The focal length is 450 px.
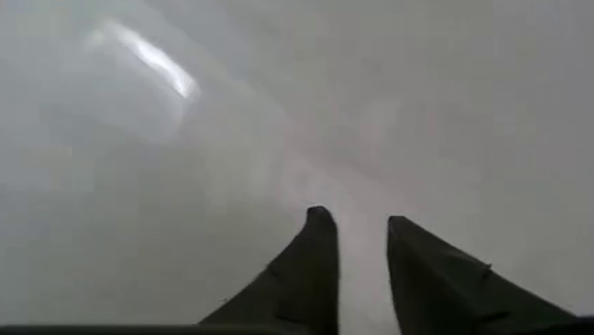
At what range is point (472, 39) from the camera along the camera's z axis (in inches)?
6.59

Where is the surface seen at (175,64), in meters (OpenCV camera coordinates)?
(-0.036, -0.031, 0.133)

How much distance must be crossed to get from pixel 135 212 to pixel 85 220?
0.041 feet

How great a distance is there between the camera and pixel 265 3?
14.2 cm

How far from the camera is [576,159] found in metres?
0.179

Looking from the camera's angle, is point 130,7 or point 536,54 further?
point 536,54

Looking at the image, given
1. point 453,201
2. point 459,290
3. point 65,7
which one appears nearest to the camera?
point 459,290

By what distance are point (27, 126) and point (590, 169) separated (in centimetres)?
20.6

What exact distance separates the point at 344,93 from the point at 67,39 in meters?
0.083

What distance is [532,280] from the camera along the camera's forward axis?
0.166 metres

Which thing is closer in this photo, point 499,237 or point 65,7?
point 65,7

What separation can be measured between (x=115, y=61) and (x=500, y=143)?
5.43 inches

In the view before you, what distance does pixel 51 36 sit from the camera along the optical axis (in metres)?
0.123

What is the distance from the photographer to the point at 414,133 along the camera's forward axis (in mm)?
156

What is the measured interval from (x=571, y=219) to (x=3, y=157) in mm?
198

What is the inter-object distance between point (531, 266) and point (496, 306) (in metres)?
0.124

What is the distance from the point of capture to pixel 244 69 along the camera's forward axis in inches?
5.45

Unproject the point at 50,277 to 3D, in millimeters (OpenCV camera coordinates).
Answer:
(-64, 29, 120)

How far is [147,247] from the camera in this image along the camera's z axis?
0.127m

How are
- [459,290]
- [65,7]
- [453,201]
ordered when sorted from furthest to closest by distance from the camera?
[453,201] > [65,7] > [459,290]

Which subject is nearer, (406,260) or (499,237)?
(406,260)

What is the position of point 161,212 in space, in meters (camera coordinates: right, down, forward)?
(-0.038, 0.013, 0.129)

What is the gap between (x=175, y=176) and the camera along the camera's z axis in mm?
130
